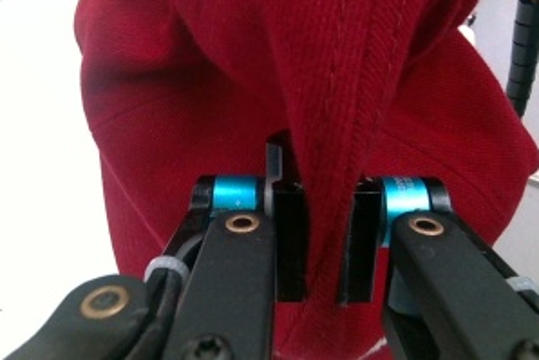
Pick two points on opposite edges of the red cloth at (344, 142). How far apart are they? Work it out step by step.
Physical span: about 15.2 cm
Endpoints: (96, 142), (530, 142)
Apparent span = 530 - 96 = 434 px
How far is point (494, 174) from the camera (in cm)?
13.1
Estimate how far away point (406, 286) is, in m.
0.075
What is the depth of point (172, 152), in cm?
13.1
